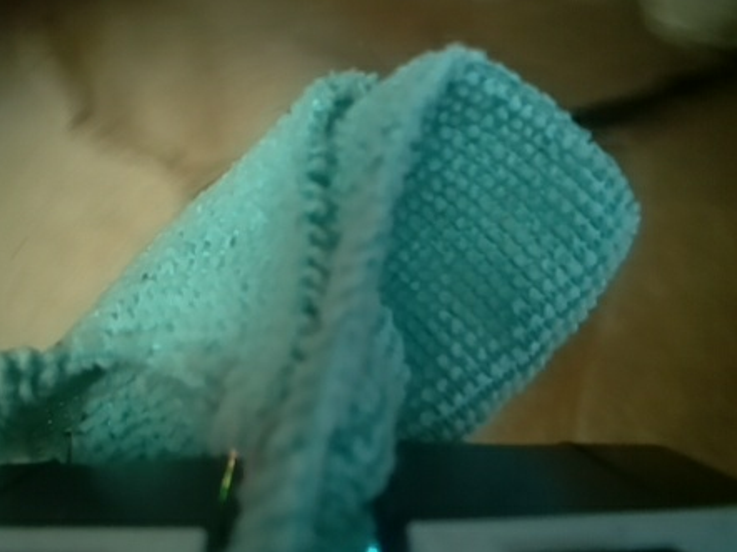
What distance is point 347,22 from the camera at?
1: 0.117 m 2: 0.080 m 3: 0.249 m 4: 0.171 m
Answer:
4
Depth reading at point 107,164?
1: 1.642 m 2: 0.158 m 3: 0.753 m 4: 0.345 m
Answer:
2
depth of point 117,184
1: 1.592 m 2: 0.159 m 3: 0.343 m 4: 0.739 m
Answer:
2
